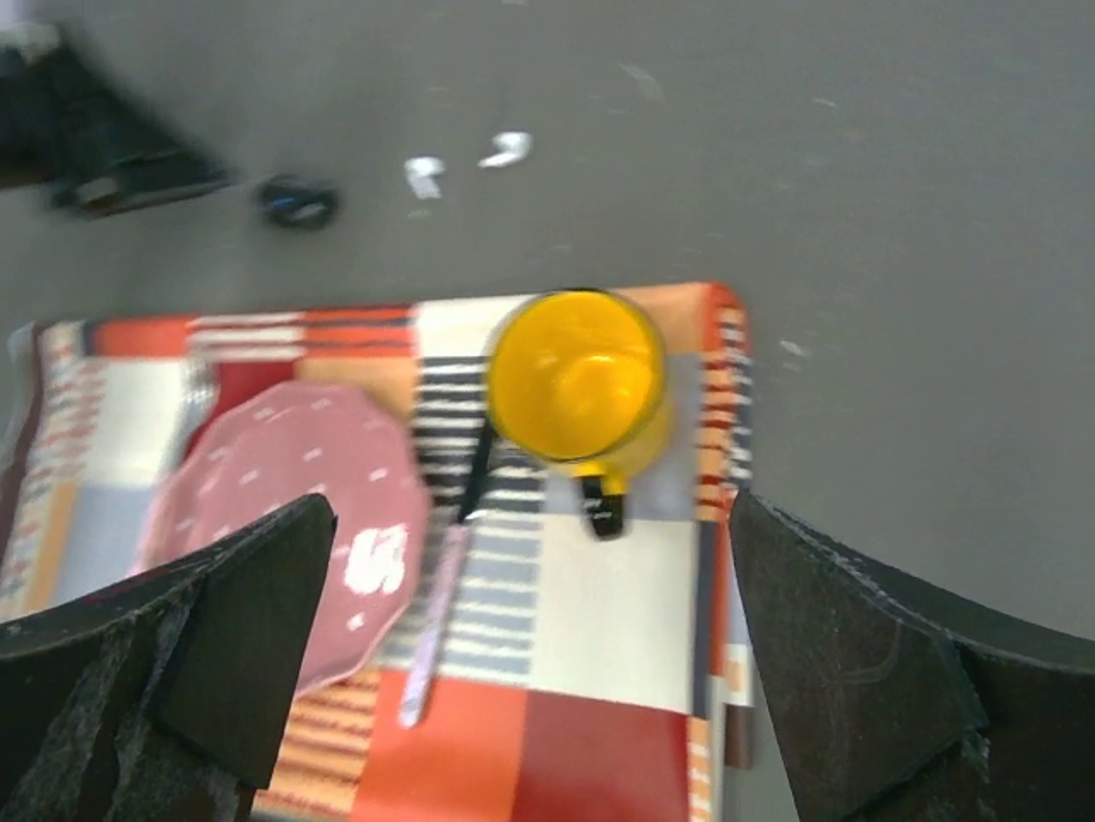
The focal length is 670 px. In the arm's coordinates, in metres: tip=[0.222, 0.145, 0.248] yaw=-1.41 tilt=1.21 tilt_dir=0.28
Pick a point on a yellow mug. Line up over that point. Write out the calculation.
Yellow mug: pixel (579, 381)
Spot straight below the gripper: (659, 583)
Offset right in the image ≈ -0.040 m
Offset up in the image ≈ 0.115 m
Image right, in the arm's axes = (cos(yaw), sin(yaw)) = (cos(-1.41), sin(-1.41)) = (0.160, -0.987)
Image up, in the arm's axes = (-sin(yaw), cos(yaw)) = (0.987, 0.160)
Move = offset right × image right + offset up × image up = -0.040 × (0.160, -0.987) + 0.115 × (0.987, 0.160) = (0.107, 0.058) m
Target = tip + move = (0.222, 0.145) + (0.107, 0.058) = (0.329, 0.203) m
Length of the move = √(0.107² + 0.058²) = 0.122 m
Lined up already (within 0.02 m)? 0.122 ≥ 0.02, so no
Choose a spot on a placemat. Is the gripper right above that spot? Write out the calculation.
Placemat: pixel (582, 668)
Spot straight below the gripper: (659, 583)
Offset right in the image ≈ -0.044 m
Offset up in the image ≈ -0.045 m
Image right, in the arm's axes = (cos(yaw), sin(yaw)) = (cos(-1.41), sin(-1.41)) = (0.160, -0.987)
Image up, in the arm's axes = (-sin(yaw), cos(yaw)) = (0.987, 0.160)
Move = offset right × image right + offset up × image up = -0.044 × (0.160, -0.987) + (-0.045) × (0.987, 0.160) = (-0.051, 0.036) m
Target = tip + move = (0.222, 0.145) + (-0.051, 0.036) = (0.171, 0.181) m
Length of the move = √((-0.051)² + 0.036²) = 0.062 m
Lined up (within 0.02 m)? 0.062 ≥ 0.02, so no
